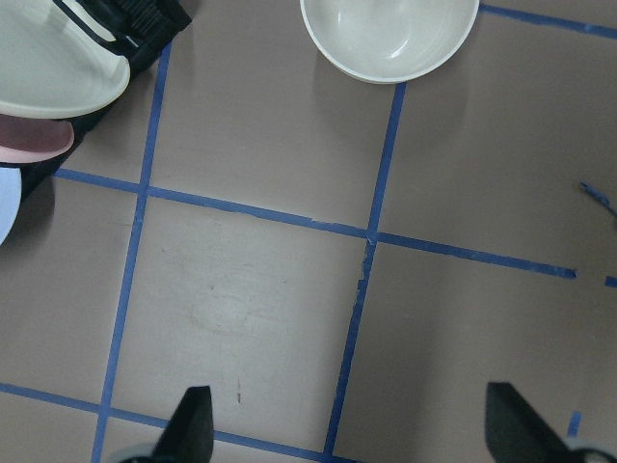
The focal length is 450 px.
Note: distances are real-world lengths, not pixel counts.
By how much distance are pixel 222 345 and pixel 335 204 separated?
0.186 meters

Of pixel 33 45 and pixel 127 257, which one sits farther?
pixel 127 257

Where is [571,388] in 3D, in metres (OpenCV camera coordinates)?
(0.260, 0.161, 0.459)

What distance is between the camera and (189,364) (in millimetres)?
469

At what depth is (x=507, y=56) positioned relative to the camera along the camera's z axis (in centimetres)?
43.1

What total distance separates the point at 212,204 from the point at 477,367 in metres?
0.317

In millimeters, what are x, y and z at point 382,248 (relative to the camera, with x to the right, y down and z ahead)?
(66, 18, 453)

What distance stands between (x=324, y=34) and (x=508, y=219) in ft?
0.819

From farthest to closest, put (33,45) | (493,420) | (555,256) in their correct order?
(555,256), (33,45), (493,420)

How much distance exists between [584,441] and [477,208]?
26.8 cm

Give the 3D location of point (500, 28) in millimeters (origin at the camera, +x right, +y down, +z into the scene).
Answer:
(175, -192, 428)

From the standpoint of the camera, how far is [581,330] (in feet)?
1.485

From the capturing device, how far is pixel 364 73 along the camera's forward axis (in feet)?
1.361

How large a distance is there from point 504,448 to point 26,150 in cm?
37.8

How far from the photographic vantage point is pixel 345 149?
44.5 centimetres

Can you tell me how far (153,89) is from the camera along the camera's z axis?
1.462 ft

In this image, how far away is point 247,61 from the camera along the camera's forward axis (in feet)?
1.444

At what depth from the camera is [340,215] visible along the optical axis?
452 millimetres

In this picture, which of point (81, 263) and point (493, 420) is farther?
point (81, 263)

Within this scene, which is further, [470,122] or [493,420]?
[470,122]

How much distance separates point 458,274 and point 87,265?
37.9cm

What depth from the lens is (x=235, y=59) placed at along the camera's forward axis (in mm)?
440

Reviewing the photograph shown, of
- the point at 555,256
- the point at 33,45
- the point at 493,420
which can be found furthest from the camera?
the point at 555,256
